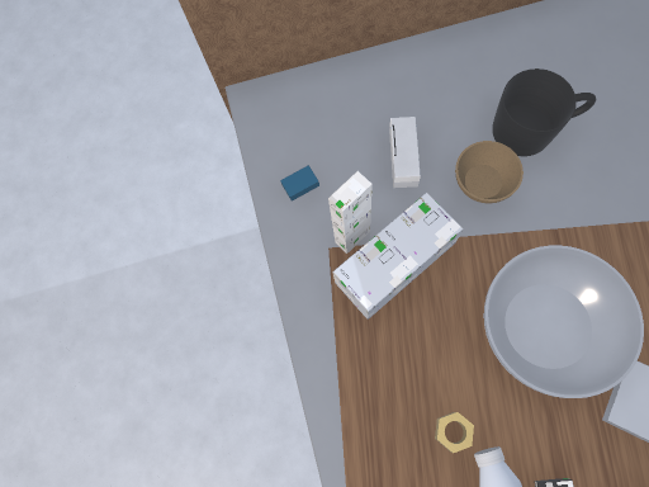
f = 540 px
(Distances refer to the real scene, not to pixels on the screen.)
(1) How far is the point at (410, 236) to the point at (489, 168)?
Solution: 0.165 m
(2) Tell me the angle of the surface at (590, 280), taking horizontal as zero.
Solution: 51°
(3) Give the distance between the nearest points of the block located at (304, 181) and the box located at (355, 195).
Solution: 0.072 m
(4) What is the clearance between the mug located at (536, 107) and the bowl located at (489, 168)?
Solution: 0.014 m
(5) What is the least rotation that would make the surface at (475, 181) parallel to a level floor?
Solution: 0°
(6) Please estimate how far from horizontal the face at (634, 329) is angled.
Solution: 79°
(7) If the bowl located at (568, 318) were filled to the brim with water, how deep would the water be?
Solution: 0.051 m
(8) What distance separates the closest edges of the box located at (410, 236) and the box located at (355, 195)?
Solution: 0.019 m
